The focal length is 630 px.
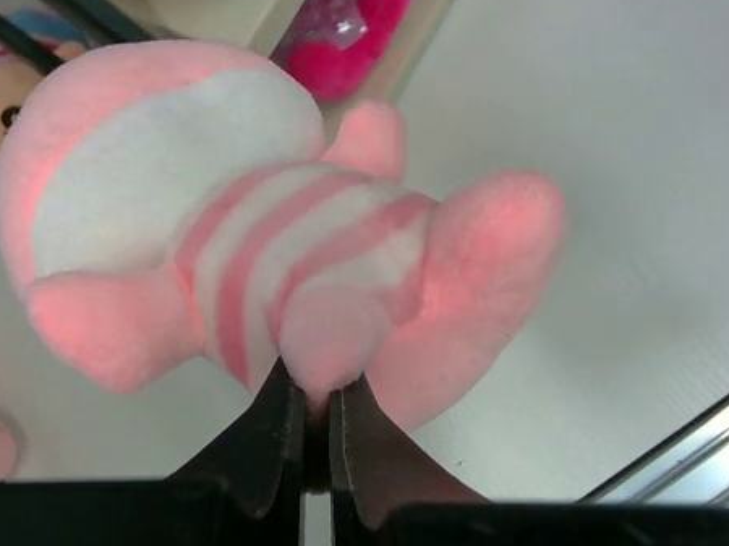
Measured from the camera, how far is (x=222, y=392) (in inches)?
19.08

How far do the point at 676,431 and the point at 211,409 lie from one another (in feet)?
1.111

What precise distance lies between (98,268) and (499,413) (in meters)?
0.359

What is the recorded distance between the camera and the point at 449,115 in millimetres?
532

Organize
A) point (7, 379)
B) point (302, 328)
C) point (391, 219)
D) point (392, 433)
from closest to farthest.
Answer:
point (392, 433) → point (302, 328) → point (391, 219) → point (7, 379)

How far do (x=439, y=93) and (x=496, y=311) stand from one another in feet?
1.361

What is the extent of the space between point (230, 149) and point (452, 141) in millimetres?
368

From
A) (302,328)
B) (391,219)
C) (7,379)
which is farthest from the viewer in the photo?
(7,379)

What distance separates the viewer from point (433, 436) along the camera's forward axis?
1.518ft

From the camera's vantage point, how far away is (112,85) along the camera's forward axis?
17.7 cm

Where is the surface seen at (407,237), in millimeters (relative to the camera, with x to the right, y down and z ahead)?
(10, -9, 160)

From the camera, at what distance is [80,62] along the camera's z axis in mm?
182

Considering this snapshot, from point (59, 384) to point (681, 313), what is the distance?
0.483 meters

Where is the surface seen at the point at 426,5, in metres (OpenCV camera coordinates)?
(0.051, -0.222, 0.535)

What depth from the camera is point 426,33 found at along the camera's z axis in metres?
0.532

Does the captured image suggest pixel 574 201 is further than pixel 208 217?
Yes

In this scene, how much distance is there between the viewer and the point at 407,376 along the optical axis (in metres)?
0.154

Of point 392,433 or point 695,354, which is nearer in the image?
point 392,433

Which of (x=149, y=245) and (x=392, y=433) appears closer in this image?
(x=392, y=433)

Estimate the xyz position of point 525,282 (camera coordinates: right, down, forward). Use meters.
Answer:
(0.038, 0.002, 0.154)

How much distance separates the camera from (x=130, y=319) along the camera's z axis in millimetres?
145

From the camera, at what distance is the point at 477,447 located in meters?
0.458

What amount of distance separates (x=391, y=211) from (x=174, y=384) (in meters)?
0.377
